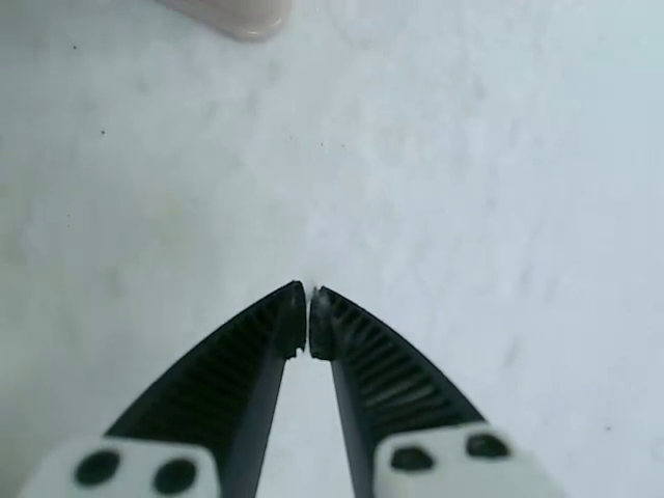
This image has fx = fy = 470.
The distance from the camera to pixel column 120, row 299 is 16.1cm.
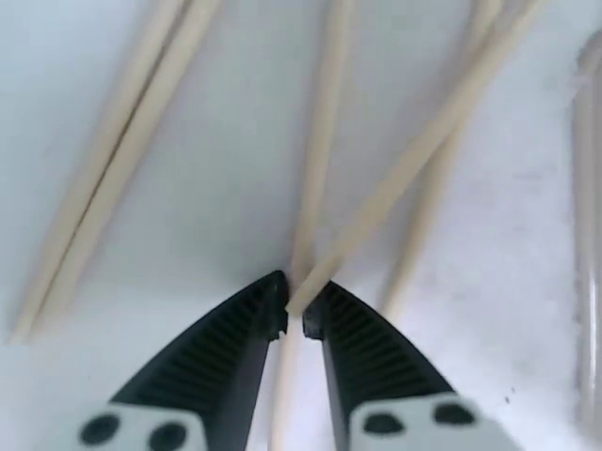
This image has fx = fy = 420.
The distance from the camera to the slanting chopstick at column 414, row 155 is 11.1cm.
